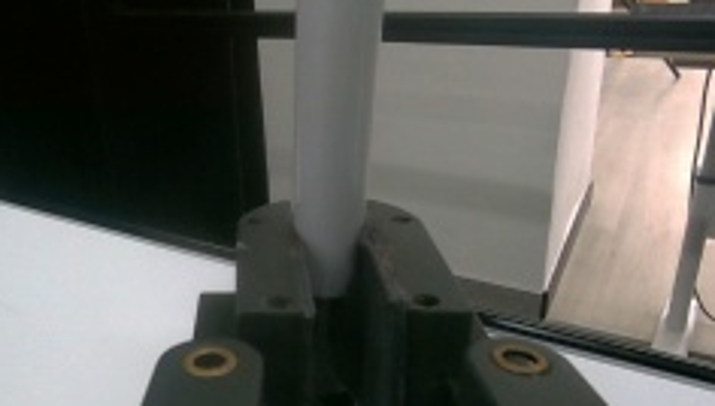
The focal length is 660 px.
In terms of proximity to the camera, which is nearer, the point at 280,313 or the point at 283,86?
the point at 280,313

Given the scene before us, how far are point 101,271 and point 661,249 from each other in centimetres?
207.3

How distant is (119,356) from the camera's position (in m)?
0.146

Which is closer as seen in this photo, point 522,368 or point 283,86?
point 522,368

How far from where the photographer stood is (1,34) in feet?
3.687

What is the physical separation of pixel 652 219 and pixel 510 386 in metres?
2.298

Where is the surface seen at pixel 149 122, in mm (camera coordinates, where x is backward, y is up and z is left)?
(-1377, 174, 447)

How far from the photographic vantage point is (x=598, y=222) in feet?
7.112

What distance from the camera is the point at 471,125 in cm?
160.9

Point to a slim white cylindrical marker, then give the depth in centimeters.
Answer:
[337,53], 8.4 centimeters

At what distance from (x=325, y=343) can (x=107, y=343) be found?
0.071 meters

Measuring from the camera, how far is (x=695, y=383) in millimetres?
110

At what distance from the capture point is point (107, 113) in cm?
134.0

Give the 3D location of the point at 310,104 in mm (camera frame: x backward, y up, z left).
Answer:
(-88, 13, 6)

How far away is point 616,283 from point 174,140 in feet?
3.963

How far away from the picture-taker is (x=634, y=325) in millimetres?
1666

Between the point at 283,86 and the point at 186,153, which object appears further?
the point at 283,86

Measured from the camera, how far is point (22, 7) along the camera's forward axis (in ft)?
3.791
